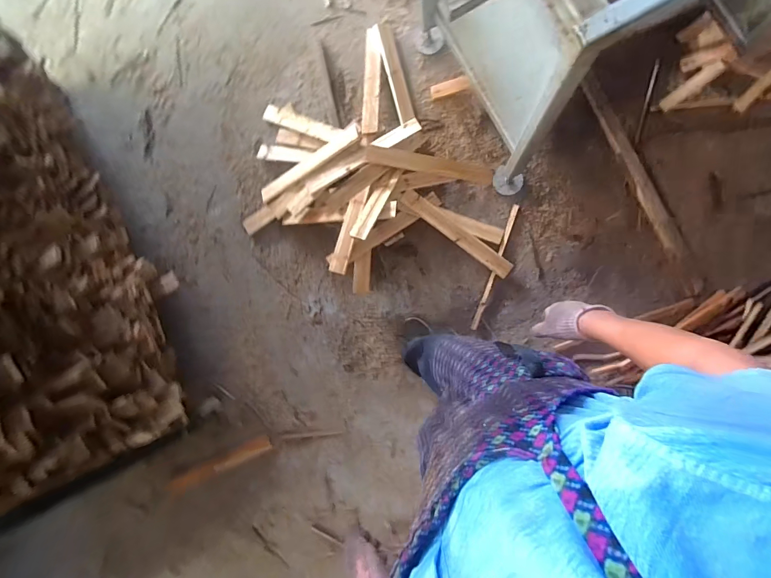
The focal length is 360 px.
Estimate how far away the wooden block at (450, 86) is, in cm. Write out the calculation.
Edges: (430, 94), (469, 81)
Physical size ≈ 17.0 cm
Size in pixels = √((469 − 430)² + (94 − 81)²) = 41 px
Depth = focal length × physical size / size in pixels = 360 × 17.0 / 41 = 149.3 cm
